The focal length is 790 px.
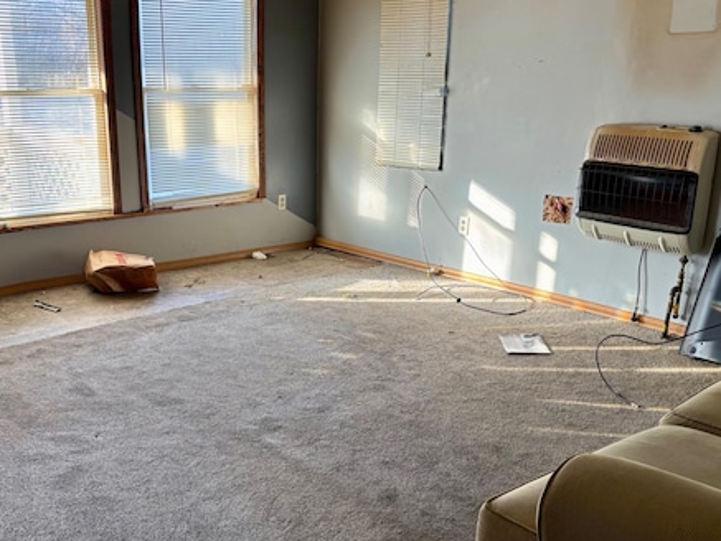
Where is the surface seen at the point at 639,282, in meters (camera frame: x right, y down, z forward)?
(1.47, 0.07, 4.29)

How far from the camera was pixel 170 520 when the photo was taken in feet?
7.53

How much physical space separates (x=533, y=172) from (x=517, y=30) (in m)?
0.80

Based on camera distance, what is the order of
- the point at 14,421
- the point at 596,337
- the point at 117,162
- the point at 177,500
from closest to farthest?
the point at 177,500 → the point at 14,421 → the point at 596,337 → the point at 117,162

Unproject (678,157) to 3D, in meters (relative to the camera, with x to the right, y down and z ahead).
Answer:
(1.48, -0.52, 3.84)

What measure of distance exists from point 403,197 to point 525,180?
3.19 ft

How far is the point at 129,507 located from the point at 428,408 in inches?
50.1

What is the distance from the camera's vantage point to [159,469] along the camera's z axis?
2597mm

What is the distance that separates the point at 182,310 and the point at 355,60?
224 cm

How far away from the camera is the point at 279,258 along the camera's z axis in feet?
18.6

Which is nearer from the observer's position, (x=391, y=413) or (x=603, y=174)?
(x=391, y=413)

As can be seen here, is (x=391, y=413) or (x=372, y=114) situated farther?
(x=372, y=114)

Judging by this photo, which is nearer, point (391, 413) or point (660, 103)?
point (391, 413)

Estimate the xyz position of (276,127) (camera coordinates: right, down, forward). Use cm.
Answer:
(-60, -101, 566)

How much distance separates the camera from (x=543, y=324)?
4.27 metres

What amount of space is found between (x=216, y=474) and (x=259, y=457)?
0.58ft

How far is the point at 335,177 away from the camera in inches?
230

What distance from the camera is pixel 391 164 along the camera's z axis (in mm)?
5415

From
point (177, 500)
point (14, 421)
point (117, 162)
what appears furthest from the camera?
point (117, 162)

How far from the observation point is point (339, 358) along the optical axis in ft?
12.0

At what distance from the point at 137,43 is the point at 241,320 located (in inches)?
75.0

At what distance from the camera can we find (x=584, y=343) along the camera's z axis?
13.1 ft

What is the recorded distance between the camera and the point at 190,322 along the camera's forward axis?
415 cm
